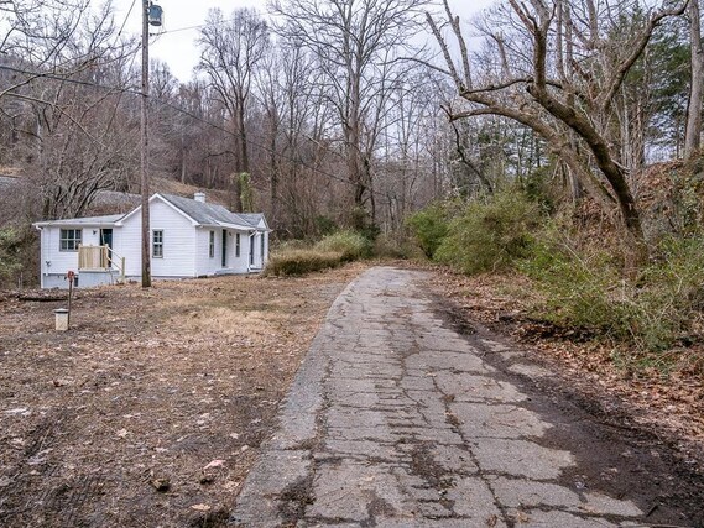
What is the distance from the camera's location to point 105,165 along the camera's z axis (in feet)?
88.1

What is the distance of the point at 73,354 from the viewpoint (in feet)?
19.3

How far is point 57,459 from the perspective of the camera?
3163mm

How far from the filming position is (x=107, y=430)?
3642mm

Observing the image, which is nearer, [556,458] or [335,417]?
[556,458]

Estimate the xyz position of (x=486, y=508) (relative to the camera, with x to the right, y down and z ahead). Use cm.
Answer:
(67, 122, 268)

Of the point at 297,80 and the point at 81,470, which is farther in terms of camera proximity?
the point at 297,80

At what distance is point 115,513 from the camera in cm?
259

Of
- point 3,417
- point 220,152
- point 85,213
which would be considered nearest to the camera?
point 3,417

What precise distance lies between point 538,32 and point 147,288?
36.6ft

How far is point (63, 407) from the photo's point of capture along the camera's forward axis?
4096mm

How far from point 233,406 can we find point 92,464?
1.32 m

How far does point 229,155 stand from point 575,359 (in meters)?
45.4

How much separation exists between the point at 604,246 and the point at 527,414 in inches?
218

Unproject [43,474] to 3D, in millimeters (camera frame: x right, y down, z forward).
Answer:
(-1675, 1144, 2967)

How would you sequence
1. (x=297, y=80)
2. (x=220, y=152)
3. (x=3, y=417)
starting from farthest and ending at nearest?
(x=220, y=152), (x=297, y=80), (x=3, y=417)

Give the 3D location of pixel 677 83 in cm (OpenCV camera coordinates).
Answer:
(1149, -638, 1892)

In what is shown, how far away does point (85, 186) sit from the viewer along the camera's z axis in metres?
27.1

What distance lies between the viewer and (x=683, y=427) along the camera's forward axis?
398 cm

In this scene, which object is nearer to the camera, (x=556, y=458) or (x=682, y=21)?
(x=556, y=458)

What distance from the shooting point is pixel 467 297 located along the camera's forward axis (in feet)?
38.9

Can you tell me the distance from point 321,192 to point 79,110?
1263 centimetres

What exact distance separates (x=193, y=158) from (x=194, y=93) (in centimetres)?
980
